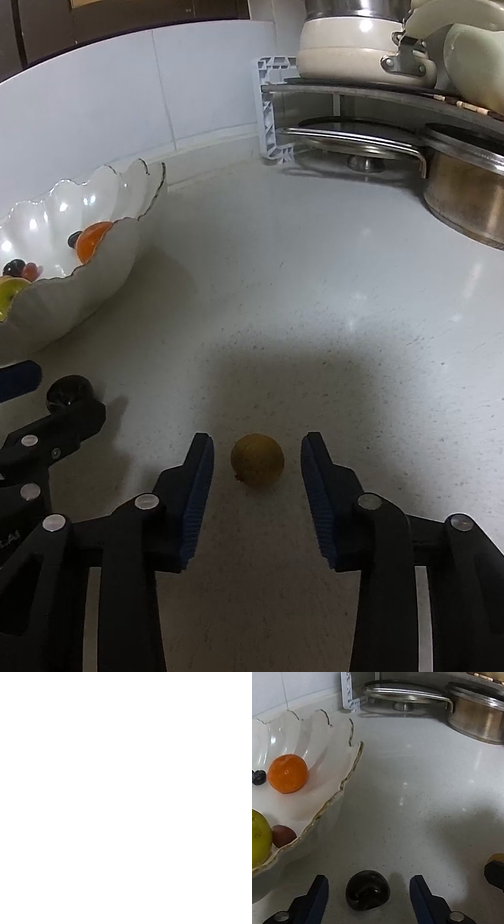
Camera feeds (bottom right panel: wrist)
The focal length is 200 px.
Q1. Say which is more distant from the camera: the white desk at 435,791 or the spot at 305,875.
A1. the white desk at 435,791

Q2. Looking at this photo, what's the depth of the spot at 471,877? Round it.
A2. 0.14 m

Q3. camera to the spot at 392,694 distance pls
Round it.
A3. 0.33 m

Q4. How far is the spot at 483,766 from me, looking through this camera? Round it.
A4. 0.27 m

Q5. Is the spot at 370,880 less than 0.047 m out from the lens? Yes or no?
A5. no

